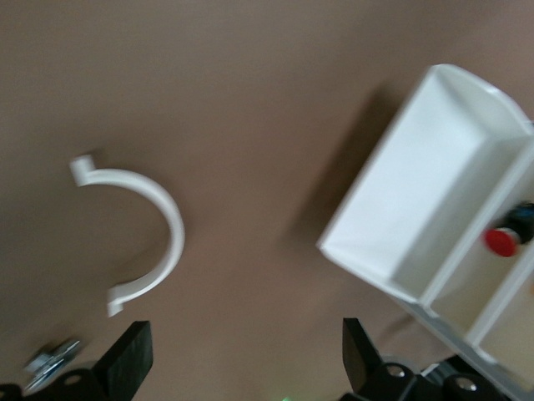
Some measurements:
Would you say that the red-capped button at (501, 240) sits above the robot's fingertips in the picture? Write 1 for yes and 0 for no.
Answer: 1
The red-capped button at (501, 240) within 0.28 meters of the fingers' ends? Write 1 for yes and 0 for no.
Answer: 0
